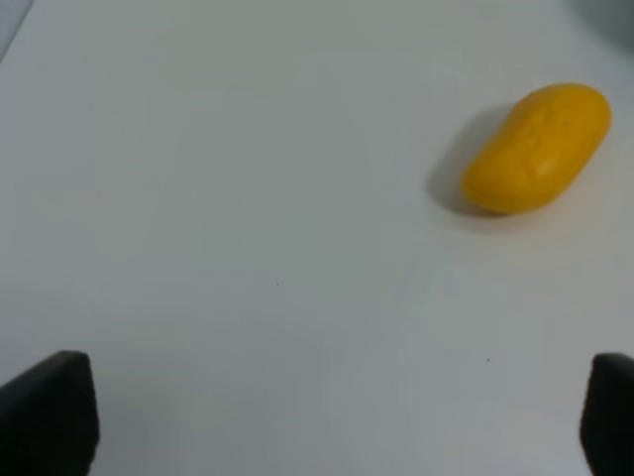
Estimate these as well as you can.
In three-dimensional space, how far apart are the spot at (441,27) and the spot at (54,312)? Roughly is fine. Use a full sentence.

In the real scene, the spot at (441,27) and the spot at (54,312) are separated by 366 millimeters, point to point.

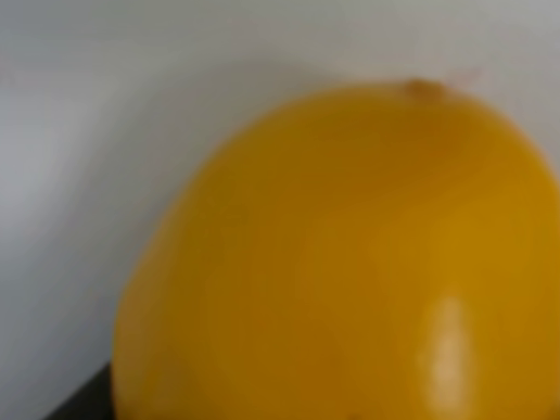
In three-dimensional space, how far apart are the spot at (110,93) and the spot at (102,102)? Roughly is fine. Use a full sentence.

In the real scene, the spot at (110,93) and the spot at (102,102) are separated by 2 millimeters, point to point.

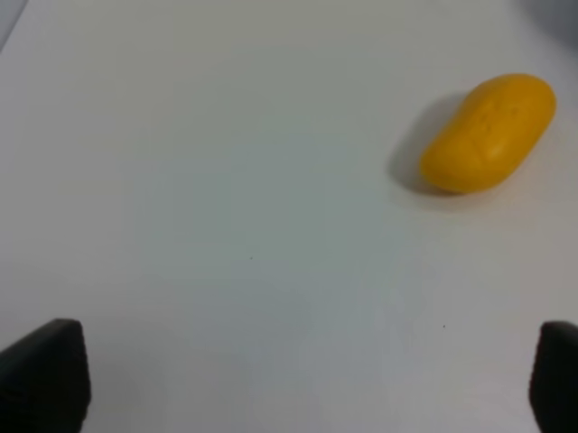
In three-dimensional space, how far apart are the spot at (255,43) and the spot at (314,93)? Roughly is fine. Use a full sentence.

In the real scene, the spot at (255,43) and the spot at (314,93) are separated by 76 millimeters, point to point.

